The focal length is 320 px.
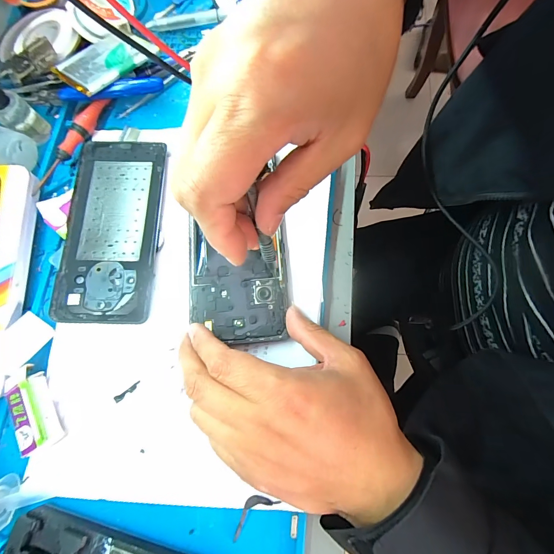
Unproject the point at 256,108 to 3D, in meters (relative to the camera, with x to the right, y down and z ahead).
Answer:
(-0.007, -0.054, 0.104)

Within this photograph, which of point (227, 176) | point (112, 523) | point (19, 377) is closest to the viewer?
point (227, 176)

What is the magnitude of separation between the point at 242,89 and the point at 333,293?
0.567ft

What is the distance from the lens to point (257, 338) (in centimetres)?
23.6

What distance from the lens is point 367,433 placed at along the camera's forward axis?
0.589 feet

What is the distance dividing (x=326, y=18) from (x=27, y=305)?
0.955 feet

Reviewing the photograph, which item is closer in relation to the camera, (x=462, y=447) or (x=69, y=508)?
(x=69, y=508)

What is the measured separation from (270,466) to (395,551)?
7.3cm

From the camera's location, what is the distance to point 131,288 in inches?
10.07

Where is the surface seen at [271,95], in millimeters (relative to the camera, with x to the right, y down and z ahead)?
(-2, -58, 103)

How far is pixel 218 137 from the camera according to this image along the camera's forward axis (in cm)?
11.0

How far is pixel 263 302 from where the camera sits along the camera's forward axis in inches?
9.55

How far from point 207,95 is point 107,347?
207 millimetres

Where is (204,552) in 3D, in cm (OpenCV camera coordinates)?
(-4.6, 17.5, 20.6)

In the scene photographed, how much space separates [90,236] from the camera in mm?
266

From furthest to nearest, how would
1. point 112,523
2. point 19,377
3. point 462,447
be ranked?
point 462,447 > point 19,377 > point 112,523

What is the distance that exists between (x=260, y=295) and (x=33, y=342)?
0.174m

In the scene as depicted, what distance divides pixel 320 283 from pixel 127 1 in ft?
1.066

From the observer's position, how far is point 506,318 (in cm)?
28.6

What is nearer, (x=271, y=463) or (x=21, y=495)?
(x=271, y=463)

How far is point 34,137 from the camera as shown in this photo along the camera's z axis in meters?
0.297

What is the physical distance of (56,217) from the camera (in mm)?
268

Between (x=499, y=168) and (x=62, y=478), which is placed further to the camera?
(x=499, y=168)
